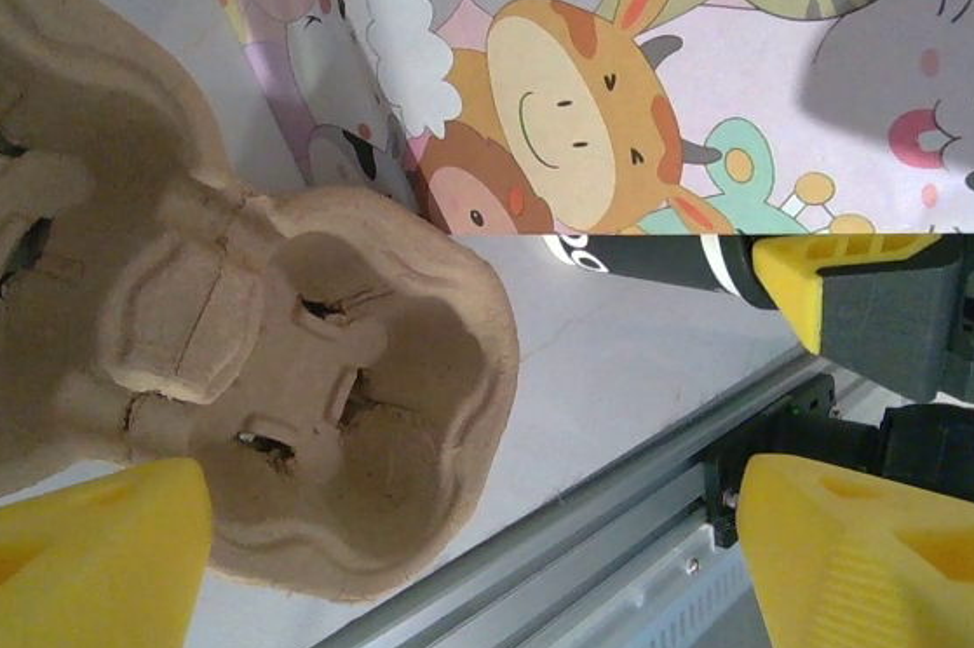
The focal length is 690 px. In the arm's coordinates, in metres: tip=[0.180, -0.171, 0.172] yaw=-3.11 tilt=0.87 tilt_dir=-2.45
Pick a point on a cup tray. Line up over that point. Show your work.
Cup tray: pixel (166, 324)
Where the gripper would land: (208, 398)
Offset right in the image ≈ -0.010 m
Offset up in the image ≈ 0.017 m
Image right, in the arm's axes = (cos(yaw), sin(yaw)) = (cos(-3.11), sin(-3.11)) = (-1.000, -0.032)
Image up, in the arm's axes = (-sin(yaw), cos(yaw)) = (0.032, -1.000)
Move = offset right × image right + offset up × image up = -0.010 × (-1.000, -0.032) + 0.017 × (0.032, -1.000) = (0.011, -0.017) m
Target = tip + move = (0.180, -0.171) + (0.011, -0.017) = (0.191, -0.188) m
Distance to move = √(0.011² + (-0.017)²) = 0.02025 m
Already lined up (within 0.02 m)? 0.02025 ≥ 0.02, so no
